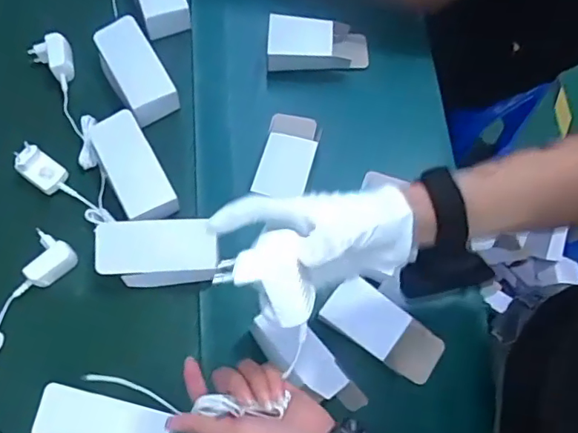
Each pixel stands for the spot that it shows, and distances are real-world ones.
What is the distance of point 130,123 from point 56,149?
11.4cm

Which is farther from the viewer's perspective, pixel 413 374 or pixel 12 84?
pixel 12 84

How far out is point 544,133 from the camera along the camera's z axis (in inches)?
64.01

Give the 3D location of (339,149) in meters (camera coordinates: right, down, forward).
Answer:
(0.087, -0.115, 0.931)

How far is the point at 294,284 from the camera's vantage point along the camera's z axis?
33.7 cm

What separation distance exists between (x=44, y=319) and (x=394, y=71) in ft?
1.978

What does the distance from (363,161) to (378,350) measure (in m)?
0.444

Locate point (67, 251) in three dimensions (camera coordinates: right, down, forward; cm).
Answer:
(-27.0, 4.4, 61.8)

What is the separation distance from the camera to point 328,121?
0.890 meters

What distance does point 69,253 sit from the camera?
61.6cm

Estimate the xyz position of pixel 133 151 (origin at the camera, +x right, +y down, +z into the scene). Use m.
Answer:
(-0.200, -0.082, 0.664)

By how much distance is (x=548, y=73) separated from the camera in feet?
3.342

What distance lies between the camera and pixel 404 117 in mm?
887

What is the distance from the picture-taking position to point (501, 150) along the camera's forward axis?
4.569ft

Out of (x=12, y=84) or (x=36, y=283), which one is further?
(x=12, y=84)

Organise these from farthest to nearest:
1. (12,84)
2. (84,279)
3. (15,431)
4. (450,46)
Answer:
(450,46) → (12,84) → (84,279) → (15,431)

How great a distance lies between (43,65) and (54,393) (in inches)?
18.73

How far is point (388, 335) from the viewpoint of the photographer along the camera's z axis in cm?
58.7

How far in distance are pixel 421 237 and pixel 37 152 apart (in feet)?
1.653

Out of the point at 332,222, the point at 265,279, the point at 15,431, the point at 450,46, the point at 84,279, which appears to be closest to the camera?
the point at 265,279

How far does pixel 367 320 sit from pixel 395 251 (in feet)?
0.725

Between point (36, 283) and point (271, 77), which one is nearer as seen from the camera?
point (36, 283)

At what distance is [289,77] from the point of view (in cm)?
78.0
